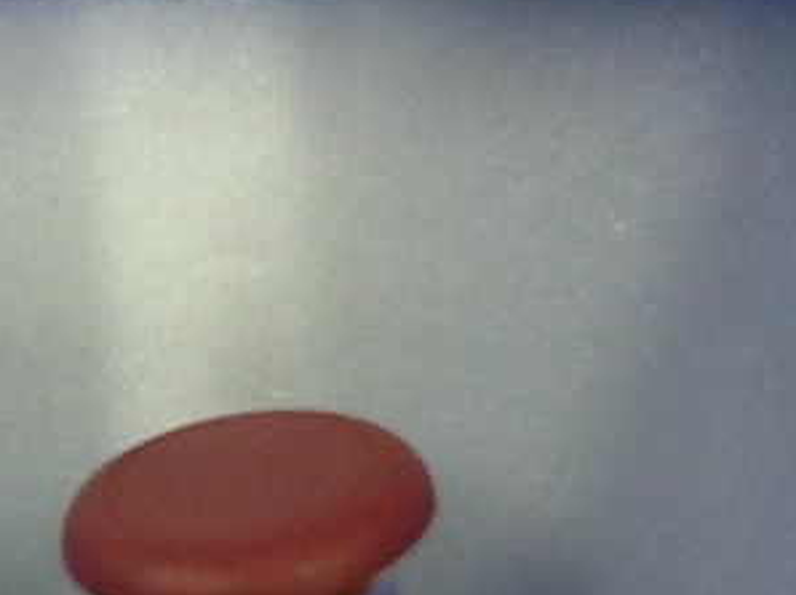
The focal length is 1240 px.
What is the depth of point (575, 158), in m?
0.151
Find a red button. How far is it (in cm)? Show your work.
Position in the image: (247, 526)
Opposite edges: (65, 557), (431, 496)
Size in pixels = √((431 - 65)² + (557 - 496)²) = 371 px
Physical size ≈ 4.0 cm
Distance = focal length × physical size / size in pixels = 1240 × 4.0 / 371 = 13.4 cm
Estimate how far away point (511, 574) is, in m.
0.165
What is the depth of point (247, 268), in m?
0.155
